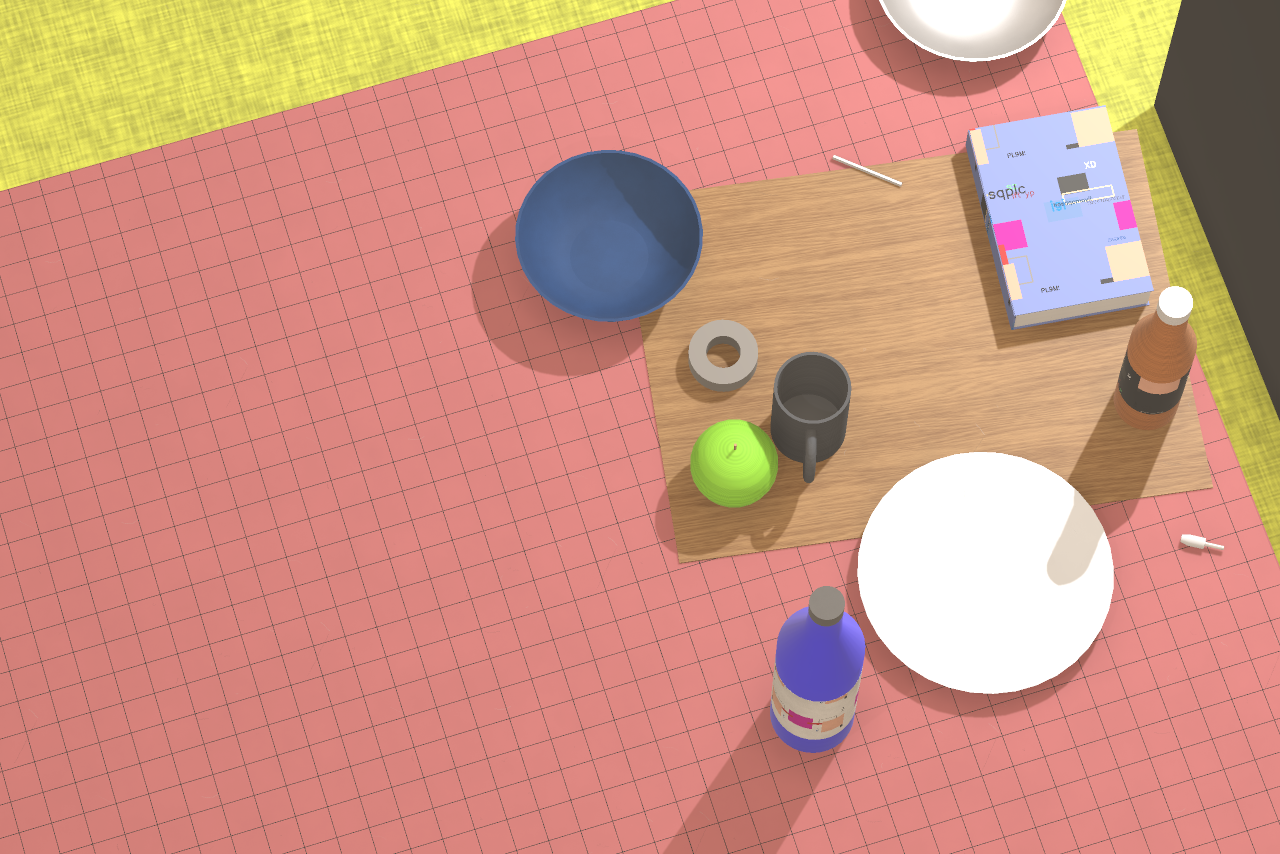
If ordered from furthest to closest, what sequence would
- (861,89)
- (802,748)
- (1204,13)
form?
(1204,13), (861,89), (802,748)

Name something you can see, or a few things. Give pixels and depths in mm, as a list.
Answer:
- book (1058, 217): 4017 mm
- plug (1198, 542): 3929 mm

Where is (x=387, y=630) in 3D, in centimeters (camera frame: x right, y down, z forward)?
(-22.8, 18.4, 390.5)

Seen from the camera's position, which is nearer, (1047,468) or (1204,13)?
(1047,468)

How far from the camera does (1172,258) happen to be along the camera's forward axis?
15.442 feet

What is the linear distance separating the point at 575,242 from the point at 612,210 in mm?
47

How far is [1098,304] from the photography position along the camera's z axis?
4002 mm

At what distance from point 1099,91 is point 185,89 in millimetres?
1011

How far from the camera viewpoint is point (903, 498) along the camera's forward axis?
3.936 m

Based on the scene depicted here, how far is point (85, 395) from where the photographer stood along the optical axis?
3.987 m

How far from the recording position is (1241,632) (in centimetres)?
390.8

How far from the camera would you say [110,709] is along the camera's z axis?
3.877 m

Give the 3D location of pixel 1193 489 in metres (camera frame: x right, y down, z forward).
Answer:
(0.507, 0.057, 3.956)

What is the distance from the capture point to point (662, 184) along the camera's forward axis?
402.5cm

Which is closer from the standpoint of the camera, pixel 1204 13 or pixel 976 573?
pixel 976 573

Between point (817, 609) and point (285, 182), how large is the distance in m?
0.774

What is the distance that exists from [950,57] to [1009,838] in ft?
2.464

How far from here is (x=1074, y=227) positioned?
4.014 meters
